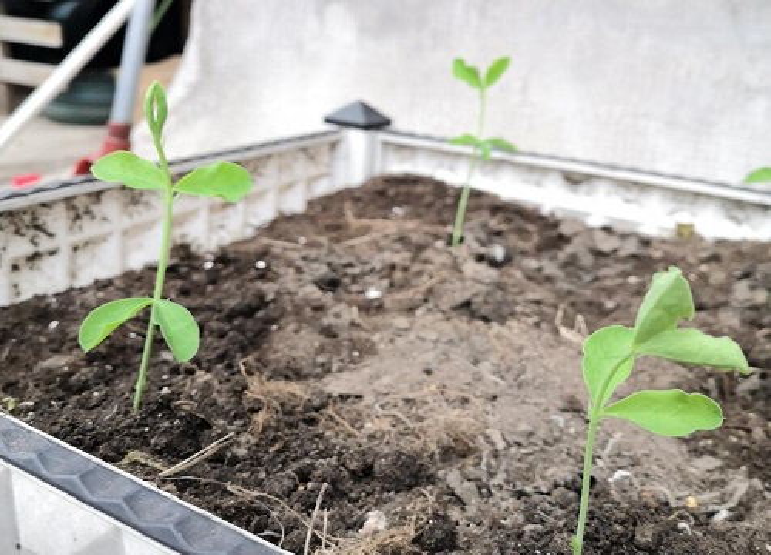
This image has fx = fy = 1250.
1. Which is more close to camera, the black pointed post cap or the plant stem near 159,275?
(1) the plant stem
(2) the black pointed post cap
(1) the plant stem
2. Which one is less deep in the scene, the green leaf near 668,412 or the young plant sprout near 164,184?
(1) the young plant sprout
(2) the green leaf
(2) the green leaf
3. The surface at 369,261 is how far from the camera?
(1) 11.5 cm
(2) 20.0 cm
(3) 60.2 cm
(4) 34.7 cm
(3) 60.2 cm
